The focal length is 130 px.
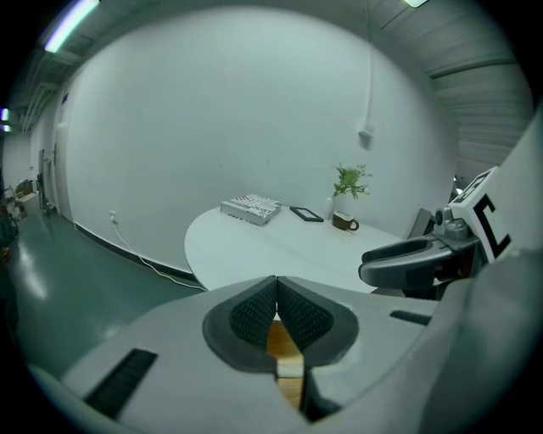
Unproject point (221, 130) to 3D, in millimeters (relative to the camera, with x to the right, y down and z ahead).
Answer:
(-269, -438, 561)

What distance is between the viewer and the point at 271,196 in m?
0.695

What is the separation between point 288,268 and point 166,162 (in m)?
0.830

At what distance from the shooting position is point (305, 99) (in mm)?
537

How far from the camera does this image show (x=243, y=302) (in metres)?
0.066

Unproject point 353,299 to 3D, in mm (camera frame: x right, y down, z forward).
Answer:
(47, 50, 61)

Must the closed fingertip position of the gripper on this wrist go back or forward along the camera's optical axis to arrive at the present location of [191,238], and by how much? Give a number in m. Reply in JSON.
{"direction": "forward", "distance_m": 0.151}

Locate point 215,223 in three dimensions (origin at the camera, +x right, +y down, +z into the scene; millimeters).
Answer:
(-170, 22, 354)

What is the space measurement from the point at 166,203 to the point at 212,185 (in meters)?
0.337

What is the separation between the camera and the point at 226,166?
2.052 ft

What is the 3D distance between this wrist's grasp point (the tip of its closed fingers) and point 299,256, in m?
0.204

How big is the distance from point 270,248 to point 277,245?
0.028 m

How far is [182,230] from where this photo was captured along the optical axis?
723 mm

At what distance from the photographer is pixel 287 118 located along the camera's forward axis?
1.868ft

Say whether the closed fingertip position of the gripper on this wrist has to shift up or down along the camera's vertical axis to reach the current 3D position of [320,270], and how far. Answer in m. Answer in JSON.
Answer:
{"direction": "down", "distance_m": 0.069}

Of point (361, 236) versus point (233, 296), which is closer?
point (233, 296)

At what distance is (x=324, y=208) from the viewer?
0.651 m

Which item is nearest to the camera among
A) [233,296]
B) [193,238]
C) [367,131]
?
[233,296]

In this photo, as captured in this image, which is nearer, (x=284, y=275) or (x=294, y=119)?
(x=284, y=275)

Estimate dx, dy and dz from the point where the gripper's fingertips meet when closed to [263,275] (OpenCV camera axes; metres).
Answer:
(-0.026, 0.055, 0.111)

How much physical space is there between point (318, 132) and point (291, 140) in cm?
16.2

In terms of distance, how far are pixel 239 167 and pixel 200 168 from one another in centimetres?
21.7

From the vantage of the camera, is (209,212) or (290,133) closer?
(209,212)

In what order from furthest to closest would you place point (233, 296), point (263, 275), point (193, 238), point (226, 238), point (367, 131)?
point (367, 131), point (226, 238), point (193, 238), point (263, 275), point (233, 296)

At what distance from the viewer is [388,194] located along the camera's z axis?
0.758 m

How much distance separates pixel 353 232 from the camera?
0.554m

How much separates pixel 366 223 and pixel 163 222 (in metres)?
1.403
